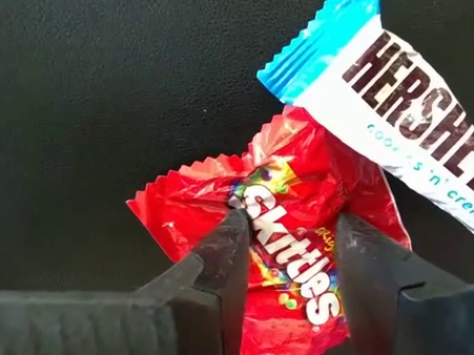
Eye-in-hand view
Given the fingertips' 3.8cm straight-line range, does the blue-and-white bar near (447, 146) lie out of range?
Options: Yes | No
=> Yes
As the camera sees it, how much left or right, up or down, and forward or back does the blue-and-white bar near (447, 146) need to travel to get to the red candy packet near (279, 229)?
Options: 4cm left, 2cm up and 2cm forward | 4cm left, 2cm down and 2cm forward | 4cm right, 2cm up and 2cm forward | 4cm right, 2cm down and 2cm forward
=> 4cm left, 2cm down and 2cm forward
